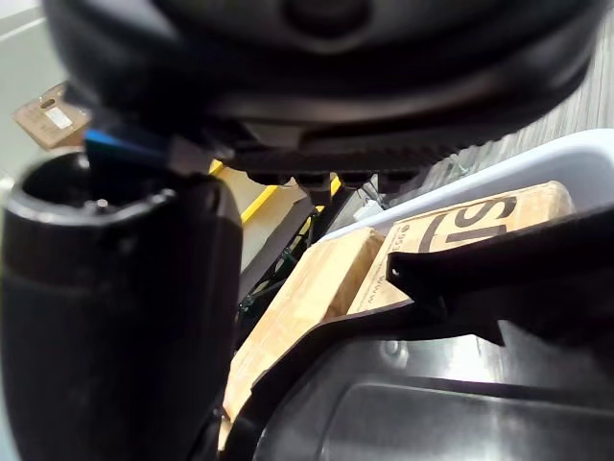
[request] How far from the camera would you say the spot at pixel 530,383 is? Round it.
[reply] Looks like 12 centimetres.
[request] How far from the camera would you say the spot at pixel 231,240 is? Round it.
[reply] Looks like 6 centimetres.
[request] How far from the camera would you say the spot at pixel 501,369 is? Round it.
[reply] Looks like 13 centimetres.
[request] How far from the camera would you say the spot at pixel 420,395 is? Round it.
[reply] Looks like 14 centimetres.
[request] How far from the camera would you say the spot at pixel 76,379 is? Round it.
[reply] Looks like 4 centimetres.
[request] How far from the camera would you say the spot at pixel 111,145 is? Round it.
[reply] Looks like 5 centimetres.
